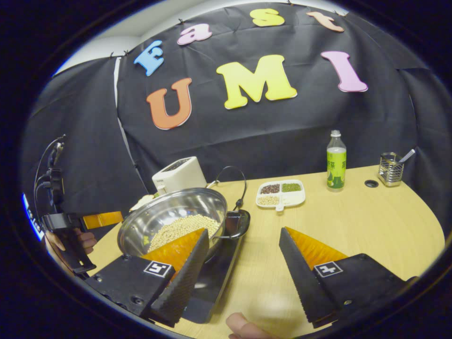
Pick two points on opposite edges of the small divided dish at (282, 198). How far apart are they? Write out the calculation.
Actual span ≈ 16.2 cm
Edge pixels: (255, 198), (305, 193)
Span in the image = √((305 − 255)² + (198 − 193)²) = 50 px
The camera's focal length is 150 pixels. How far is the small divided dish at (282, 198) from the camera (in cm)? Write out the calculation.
Distance = focal length × actual span / span in the image = 150 × 16.2 / 50 = 48.6 cm
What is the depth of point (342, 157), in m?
0.369
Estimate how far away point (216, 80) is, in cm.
62.8
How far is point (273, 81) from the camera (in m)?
0.583
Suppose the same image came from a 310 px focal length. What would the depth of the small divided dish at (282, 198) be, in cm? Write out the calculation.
Distance = focal length × actual span / span in the image = 310 × 16.2 / 50 = 100.4 cm
